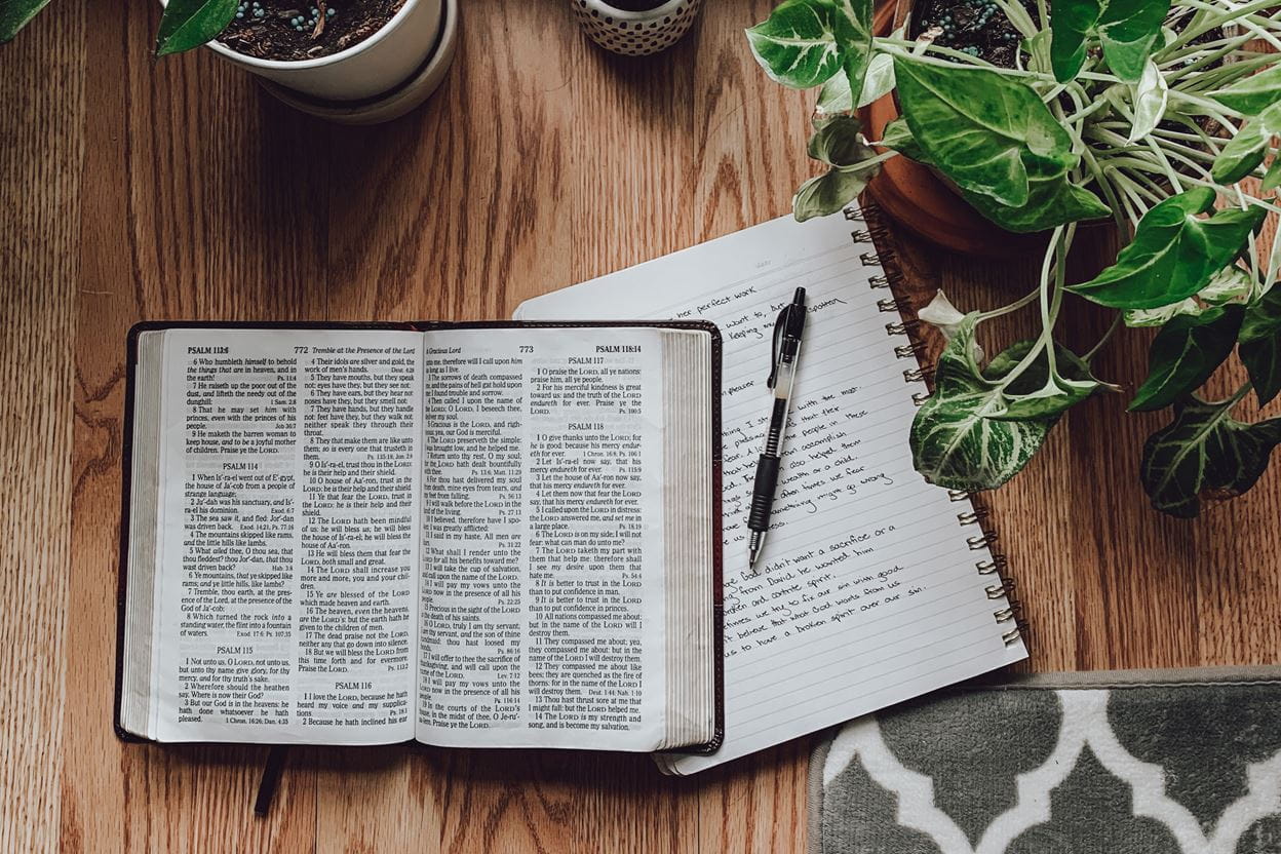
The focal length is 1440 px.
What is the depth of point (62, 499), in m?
0.735
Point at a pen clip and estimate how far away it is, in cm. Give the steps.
Position in the image: (778, 345)
Edges: (769, 387), (785, 306)
Apparent span = √((785 − 769)² + (387 − 306)²) = 83 px
Real span ≈ 4.1 cm
Depth = focal length × real span / apparent span = 1440 × 4.1 / 83 = 71.1 cm
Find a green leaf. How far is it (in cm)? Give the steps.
Position in the image: (1172, 254)
Edges: (1093, 300), (1262, 207)
Apparent span = √((1262 − 1093)² + (300 − 207)²) = 193 px
Real span ≈ 6.9 cm
Depth = focal length × real span / apparent span = 1440 × 6.9 / 193 = 51.5 cm
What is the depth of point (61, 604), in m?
0.731
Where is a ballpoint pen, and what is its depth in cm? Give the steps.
Position in the image: (778, 419)
Edges: (752, 570), (799, 288)
Apparent span = √((799 − 752)² + (570 − 288)²) = 286 px
Real span ≈ 14.3 cm
Depth = focal length × real span / apparent span = 1440 × 14.3 / 286 = 72.0 cm
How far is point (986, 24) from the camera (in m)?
0.644
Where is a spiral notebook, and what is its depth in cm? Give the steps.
Position in the image: (838, 496)
Edges: (749, 231), (884, 703)
Apparent span = √((884 − 749)² + (703 − 231)²) = 491 px
Real span ≈ 24.7 cm
Depth = focal length × real span / apparent span = 1440 × 24.7 / 491 = 72.4 cm
